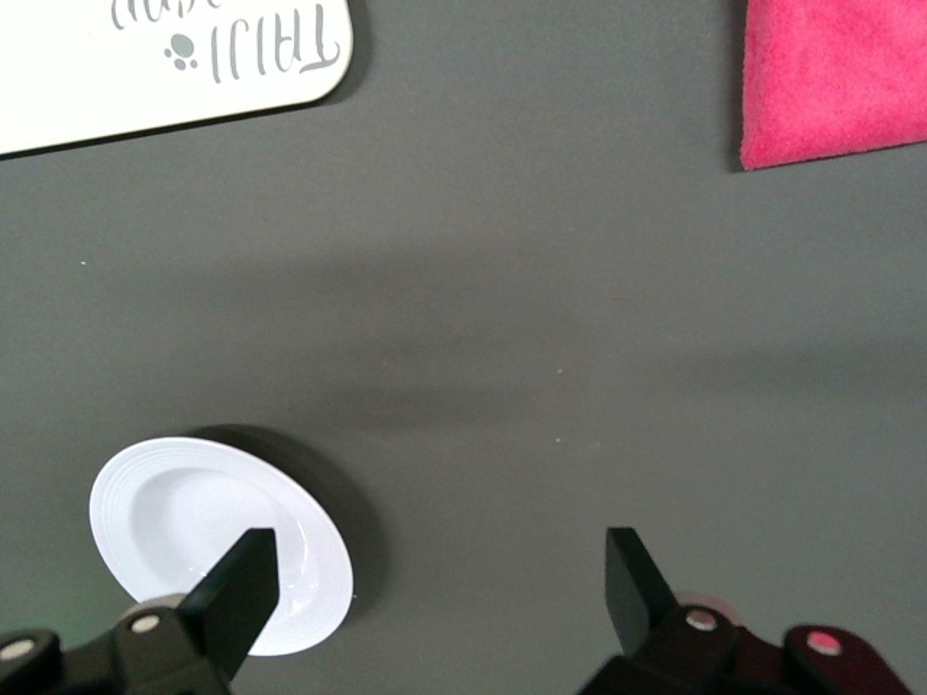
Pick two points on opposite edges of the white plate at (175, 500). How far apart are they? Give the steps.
Real span: about 21.6 cm
Edge pixels: (96, 482), (349, 600)
Span in the image = sqrt((349 - 96)^2 + (600 - 482)^2) = 279 px
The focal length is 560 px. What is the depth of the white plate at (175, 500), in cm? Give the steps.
Depth = focal length * real span / span in the image = 560 * 21.6 / 279 = 43.4 cm
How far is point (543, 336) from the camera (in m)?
0.359
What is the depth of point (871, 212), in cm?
30.0
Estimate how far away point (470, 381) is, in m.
0.381
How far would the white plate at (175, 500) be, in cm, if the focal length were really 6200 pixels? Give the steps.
Depth = focal length * real span / span in the image = 6200 * 21.6 / 279 = 480.0 cm
